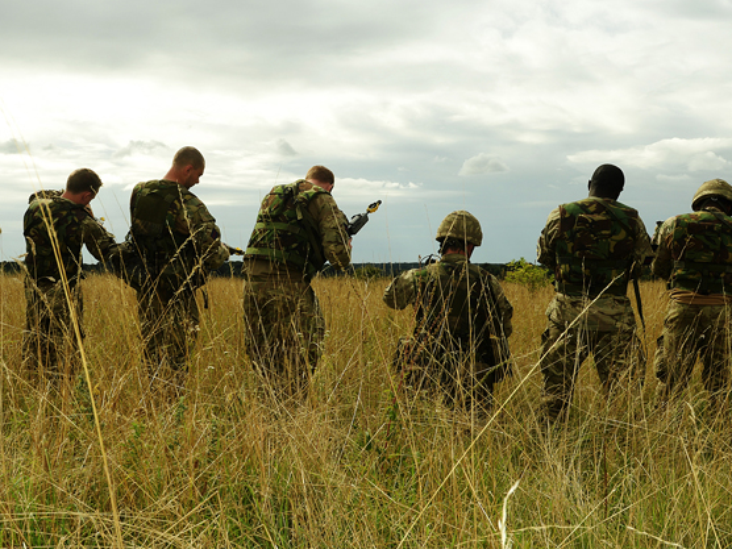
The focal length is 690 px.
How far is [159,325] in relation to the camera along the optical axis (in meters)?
4.44

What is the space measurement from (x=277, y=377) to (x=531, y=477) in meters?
1.40

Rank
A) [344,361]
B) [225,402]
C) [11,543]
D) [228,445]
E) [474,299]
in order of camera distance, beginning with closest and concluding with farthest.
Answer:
[11,543], [228,445], [225,402], [474,299], [344,361]

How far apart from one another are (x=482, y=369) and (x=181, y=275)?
206 centimetres

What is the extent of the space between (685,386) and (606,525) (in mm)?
2777

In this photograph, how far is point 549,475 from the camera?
2.59 meters

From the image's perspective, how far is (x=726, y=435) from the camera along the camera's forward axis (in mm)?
3418

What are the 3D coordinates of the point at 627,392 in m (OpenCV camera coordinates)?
(1.41, 0.65, 3.81)

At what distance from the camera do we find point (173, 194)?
15.5ft

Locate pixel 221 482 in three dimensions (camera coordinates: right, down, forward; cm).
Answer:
(-53, 77, 247)

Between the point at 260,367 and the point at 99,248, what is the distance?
191cm

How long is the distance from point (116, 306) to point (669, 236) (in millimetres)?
3984

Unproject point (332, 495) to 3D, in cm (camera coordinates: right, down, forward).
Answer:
(-12, 75, 230)

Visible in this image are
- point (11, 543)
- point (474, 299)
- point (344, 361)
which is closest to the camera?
point (11, 543)

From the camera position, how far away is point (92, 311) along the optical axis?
4996 mm

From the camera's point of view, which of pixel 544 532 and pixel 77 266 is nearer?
pixel 544 532

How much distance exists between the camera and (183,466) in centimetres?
246

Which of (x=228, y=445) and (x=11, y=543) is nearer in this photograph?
(x=11, y=543)

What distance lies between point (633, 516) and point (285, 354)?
6.70 feet

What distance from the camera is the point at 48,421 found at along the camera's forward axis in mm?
2786

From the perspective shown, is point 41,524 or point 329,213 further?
point 329,213

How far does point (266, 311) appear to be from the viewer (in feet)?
15.2

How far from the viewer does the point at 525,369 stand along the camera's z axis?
4901mm
